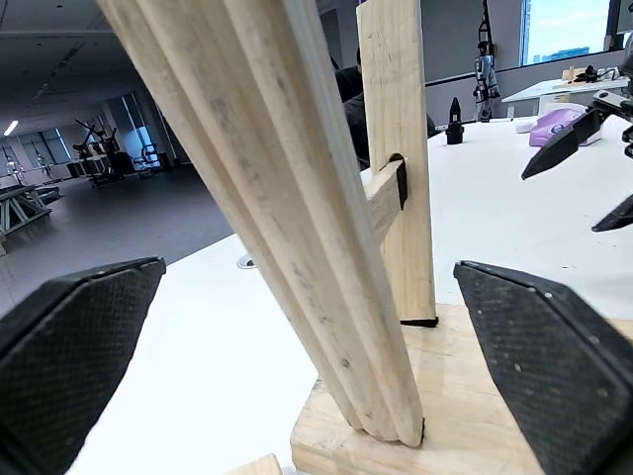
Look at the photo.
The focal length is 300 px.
The spot at (x=73, y=288) sits seven centimetres from the camera.
The spot at (x=507, y=327) has a depth from the camera of eight centimetres.
From the viewpoint of this photo, the spot at (x=350, y=437) is sixteen centimetres away.
Taking depth into account, the spot at (x=73, y=288) and the spot at (x=523, y=301) are ten centimetres apart.
Going straight from the spot at (x=231, y=361) to the spot at (x=507, y=327) covers twenty-six centimetres.
The camera is separated from the spot at (x=231, y=361) by twenty-nine centimetres.
The range from the camera to the spot at (x=546, y=434) is six centimetres.
The depth at the spot at (x=523, y=301) is seven centimetres.
